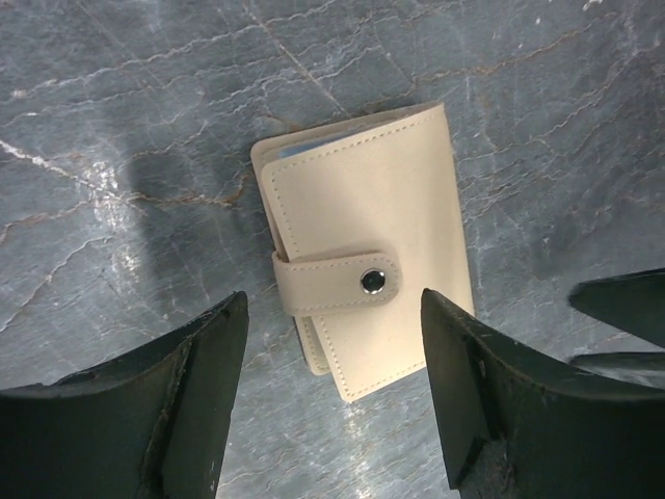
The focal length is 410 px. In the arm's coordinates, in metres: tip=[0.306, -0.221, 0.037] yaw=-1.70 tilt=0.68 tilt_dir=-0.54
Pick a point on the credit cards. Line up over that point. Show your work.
Credit cards: at (302, 149)
Spot straight below the gripper: (330, 301)
Offset right in the picture ≈ -0.008 m
Offset up in the picture ≈ 0.055 m
Picture right, in the arm's axes = (cos(yaw), sin(yaw)) = (cos(-1.70), sin(-1.70)) = (-0.129, -0.992)
Picture up, in the arm's axes = (-sin(yaw), cos(yaw)) = (0.992, -0.129)
Move = offset right × picture right + offset up × picture up = -0.008 × (-0.129, -0.992) + 0.055 × (0.992, -0.129) = (0.056, 0.001) m
New position = tip + move = (0.306, -0.221) + (0.056, 0.001) = (0.362, -0.220) m
Length of the move = √(0.056² + 0.001²) = 0.056 m
Lined up to begin with (within 0.02 m)? 0.056 ≥ 0.02, so no
